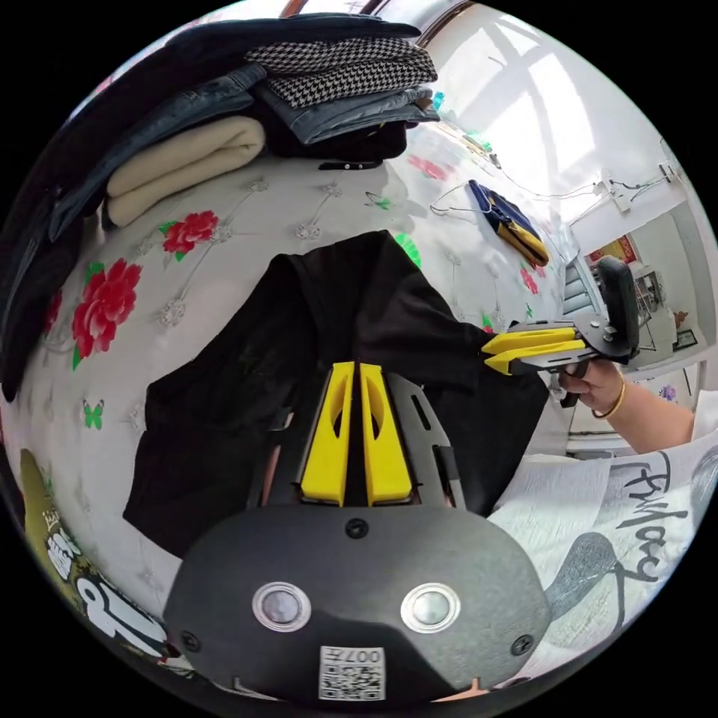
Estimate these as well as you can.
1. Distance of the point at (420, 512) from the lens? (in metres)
0.049
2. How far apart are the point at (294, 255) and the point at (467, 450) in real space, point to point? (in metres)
0.301
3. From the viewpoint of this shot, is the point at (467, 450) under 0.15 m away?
no
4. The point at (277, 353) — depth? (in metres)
0.189
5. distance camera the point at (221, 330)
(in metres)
0.177
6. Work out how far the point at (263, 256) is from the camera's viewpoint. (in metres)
0.212
